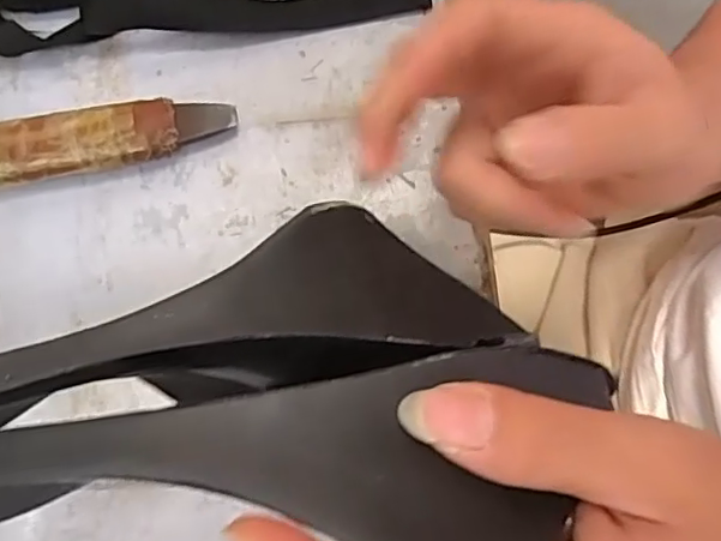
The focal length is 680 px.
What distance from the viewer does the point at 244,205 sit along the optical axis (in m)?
0.35

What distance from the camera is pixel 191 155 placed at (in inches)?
13.90

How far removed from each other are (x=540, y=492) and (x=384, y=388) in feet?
0.15

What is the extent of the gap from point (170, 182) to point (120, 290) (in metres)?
0.06

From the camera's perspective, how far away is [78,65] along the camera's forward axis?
1.218 ft

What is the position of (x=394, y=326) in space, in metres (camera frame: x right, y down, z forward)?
(0.009, 0.017, 0.221)

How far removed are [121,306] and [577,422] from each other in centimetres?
22.2

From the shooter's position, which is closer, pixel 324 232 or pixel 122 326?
pixel 122 326

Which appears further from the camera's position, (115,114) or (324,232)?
(115,114)

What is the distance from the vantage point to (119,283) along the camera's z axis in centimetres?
32.8

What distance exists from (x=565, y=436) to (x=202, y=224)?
21.8cm

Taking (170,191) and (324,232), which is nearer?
(324,232)

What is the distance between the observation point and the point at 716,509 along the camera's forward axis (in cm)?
17.8

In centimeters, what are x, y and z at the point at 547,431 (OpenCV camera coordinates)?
(4.6, 4.1, 18.2)

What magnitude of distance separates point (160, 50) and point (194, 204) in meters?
0.10

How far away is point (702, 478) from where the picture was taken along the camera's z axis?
0.597 feet

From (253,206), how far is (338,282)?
0.14m

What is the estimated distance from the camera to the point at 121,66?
0.37 metres

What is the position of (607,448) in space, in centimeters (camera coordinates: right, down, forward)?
(6.1, 4.4, 18.3)

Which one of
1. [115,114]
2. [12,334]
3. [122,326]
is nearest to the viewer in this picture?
[122,326]

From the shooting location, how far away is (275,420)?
175 millimetres

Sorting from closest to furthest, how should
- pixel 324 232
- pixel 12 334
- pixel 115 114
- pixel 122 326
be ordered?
pixel 122 326 < pixel 324 232 < pixel 12 334 < pixel 115 114

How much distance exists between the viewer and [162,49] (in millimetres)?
377
